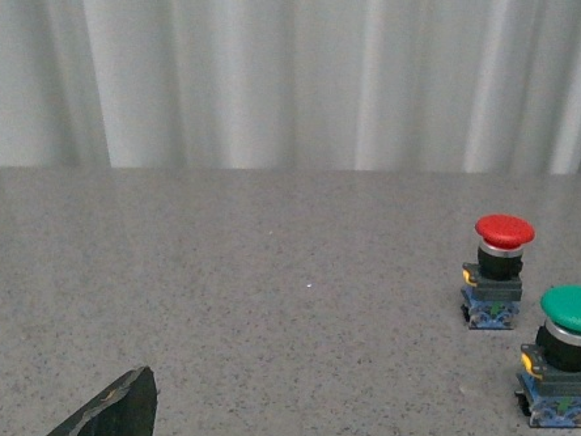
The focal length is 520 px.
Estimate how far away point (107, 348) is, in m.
0.351
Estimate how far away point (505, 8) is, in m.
0.576
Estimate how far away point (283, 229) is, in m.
0.520
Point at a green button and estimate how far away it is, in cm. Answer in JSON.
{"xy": [579, 308], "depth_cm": 26.6}
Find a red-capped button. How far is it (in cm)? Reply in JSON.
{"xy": [503, 232], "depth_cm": 34.0}
